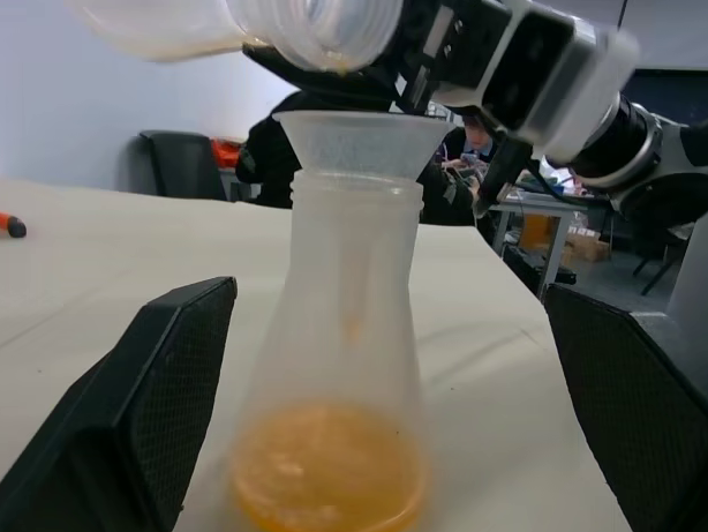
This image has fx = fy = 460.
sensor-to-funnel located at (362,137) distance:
13 centimeters
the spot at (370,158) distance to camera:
13 centimeters
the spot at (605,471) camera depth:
8 centimeters
